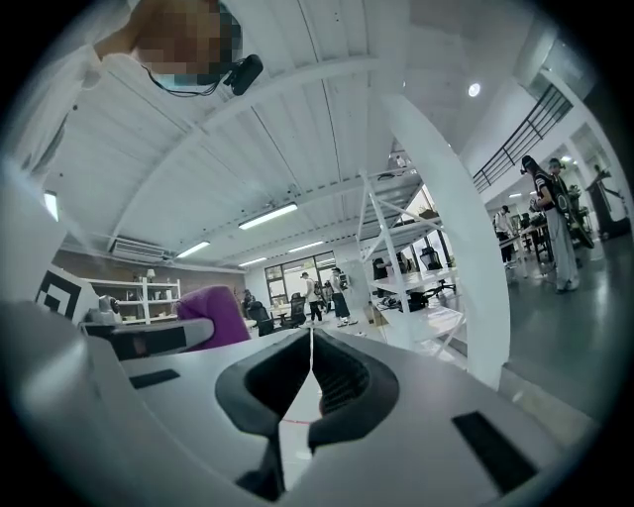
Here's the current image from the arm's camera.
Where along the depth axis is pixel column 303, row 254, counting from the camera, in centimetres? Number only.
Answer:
477.2
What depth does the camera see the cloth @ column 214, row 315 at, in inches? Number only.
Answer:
5.7
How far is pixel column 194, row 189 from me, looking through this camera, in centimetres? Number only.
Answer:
182.7
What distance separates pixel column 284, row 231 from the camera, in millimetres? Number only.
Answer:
4198
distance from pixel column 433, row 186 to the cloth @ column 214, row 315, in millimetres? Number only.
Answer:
1298
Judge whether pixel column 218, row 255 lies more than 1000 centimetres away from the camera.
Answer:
no
